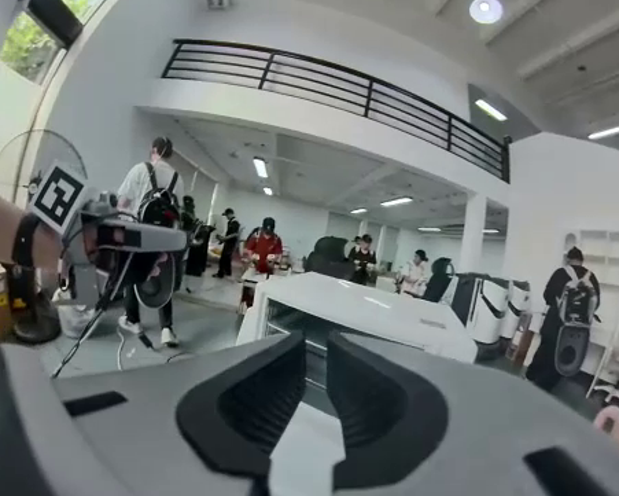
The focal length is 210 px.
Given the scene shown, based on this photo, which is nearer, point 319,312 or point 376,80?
point 319,312

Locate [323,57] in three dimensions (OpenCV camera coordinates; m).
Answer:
(0.206, -3.035, 2.520)

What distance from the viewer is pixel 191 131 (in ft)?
11.032

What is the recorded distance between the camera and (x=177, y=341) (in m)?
1.571

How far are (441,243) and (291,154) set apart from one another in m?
5.747

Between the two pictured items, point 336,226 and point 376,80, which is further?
point 336,226

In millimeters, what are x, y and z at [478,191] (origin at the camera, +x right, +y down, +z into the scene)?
(2795, -884, 2756)

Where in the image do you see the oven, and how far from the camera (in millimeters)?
(354,313), 356 millimeters

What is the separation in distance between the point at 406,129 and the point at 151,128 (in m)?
4.054

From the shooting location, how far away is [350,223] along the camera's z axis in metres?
6.708

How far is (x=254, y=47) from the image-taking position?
222.4 cm

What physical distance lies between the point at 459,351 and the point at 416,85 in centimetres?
427.1

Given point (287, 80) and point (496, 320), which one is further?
point (287, 80)

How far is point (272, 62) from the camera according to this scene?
7.658ft

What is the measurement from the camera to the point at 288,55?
2.332m

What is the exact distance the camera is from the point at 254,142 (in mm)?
3500

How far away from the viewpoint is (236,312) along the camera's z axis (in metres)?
2.680

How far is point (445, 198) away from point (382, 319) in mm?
4943
